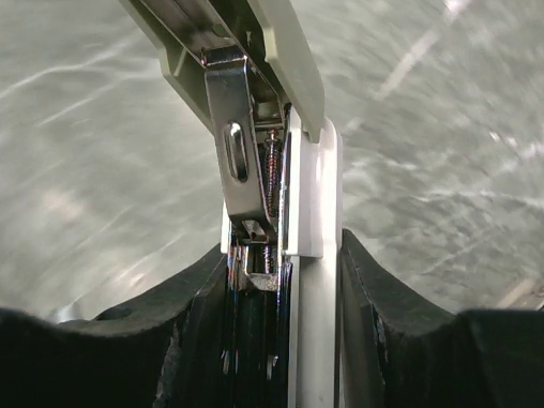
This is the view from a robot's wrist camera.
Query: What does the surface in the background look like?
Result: It is a grey surface with pale, marble-like streaks.
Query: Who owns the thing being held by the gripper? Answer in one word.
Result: Unknown
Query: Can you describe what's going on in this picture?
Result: Dark gripper fingers are holding an open stapler with a pale greenish-grey top and a white base. Its shiny metal parts and a spring are exposed, and a grey surface with light veins lies behind it.
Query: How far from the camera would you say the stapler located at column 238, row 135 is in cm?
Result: Somewhere near 9.6 centimeters.
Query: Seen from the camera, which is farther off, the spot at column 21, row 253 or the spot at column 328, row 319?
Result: The spot at column 21, row 253 is further away.
